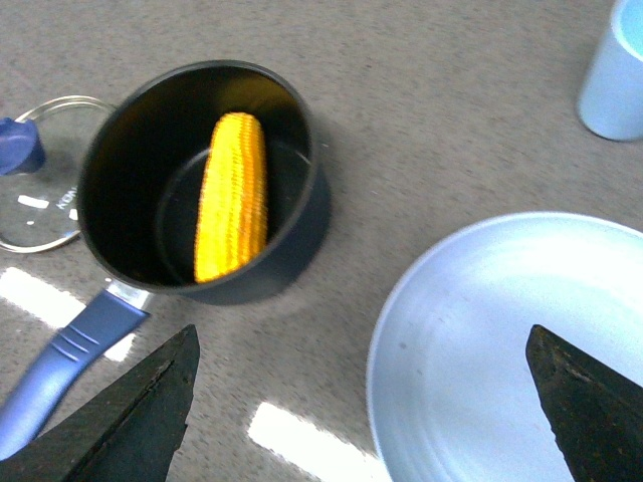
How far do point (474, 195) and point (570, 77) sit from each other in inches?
5.16

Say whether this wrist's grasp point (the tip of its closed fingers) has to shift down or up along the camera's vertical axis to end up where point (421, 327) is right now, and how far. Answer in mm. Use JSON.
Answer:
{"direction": "down", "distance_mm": 33}

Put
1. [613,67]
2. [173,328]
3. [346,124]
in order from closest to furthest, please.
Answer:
1. [613,67]
2. [173,328]
3. [346,124]

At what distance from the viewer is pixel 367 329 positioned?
288 mm

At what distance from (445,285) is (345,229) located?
0.294 feet

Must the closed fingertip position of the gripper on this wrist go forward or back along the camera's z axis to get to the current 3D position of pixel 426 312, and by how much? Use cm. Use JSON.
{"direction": "forward", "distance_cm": 16.9}

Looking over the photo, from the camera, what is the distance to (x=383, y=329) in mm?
255

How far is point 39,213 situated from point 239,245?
24.6 cm

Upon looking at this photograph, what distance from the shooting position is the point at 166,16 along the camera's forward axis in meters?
0.44

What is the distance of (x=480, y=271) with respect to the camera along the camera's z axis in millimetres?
271

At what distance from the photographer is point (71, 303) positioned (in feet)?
1.15

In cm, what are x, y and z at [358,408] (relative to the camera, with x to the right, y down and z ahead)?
(2.5, 11.1, 27.2)

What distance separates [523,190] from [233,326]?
0.24 metres

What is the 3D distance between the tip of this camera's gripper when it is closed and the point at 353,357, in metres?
0.19

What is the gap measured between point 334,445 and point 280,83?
0.24 m

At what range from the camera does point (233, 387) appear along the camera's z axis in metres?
0.29

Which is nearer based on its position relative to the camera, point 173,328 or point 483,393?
point 483,393

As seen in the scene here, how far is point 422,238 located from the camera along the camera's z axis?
30.2 centimetres

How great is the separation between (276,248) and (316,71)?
221 millimetres

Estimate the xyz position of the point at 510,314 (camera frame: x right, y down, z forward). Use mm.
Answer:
(124, 46, 262)

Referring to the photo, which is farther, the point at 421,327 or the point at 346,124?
the point at 346,124

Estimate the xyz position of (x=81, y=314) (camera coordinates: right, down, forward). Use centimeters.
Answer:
(-15.2, 4.4, 25.0)

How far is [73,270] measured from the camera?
360 millimetres

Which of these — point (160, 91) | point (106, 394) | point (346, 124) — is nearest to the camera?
point (106, 394)

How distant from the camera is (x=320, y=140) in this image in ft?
1.15

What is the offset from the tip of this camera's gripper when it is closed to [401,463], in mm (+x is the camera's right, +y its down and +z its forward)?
(39, 107, 136)
